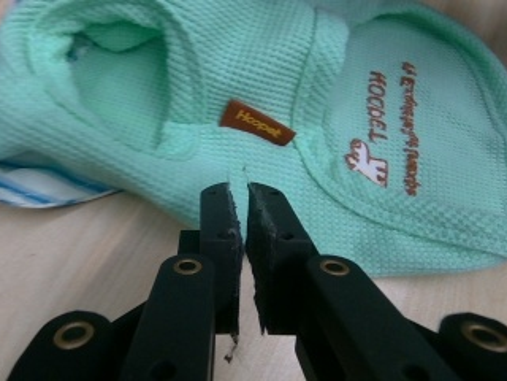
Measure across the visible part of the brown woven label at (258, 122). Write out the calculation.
Physical span: about 2.9 cm
Opposite edges: (223, 111), (294, 135)
Span in the image = sqrt((294 - 223)^2 + (135 - 111)^2) = 75 px
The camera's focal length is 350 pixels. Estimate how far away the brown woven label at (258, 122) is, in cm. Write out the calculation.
Distance = focal length * physical span / span in the image = 350 * 2.9 / 75 = 13.5 cm
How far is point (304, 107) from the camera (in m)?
0.137
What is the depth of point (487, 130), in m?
0.174
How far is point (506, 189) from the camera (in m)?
0.163
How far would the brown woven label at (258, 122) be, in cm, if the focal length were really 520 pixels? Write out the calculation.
Distance = focal length * physical span / span in the image = 520 * 2.9 / 75 = 20.1 cm
